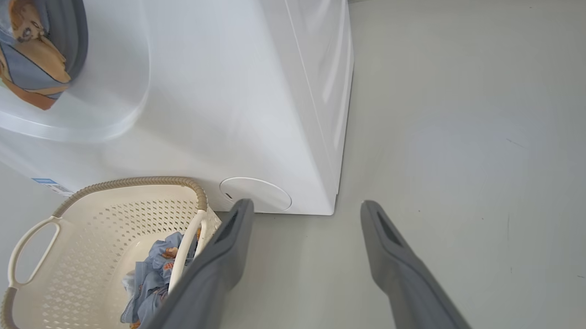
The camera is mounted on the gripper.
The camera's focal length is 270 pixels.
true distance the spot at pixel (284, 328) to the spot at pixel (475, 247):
27.0 cm.
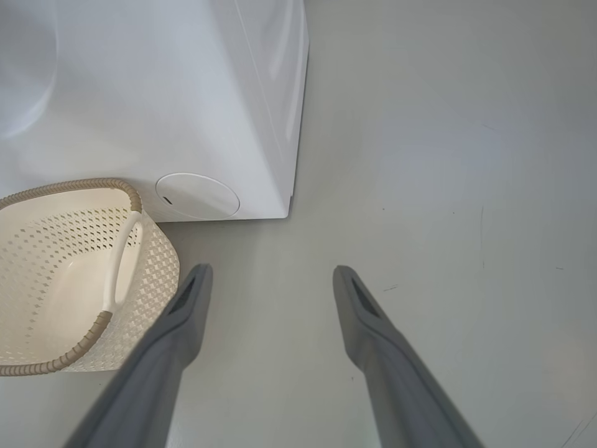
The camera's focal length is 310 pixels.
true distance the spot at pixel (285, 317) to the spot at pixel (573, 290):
30.0 cm.
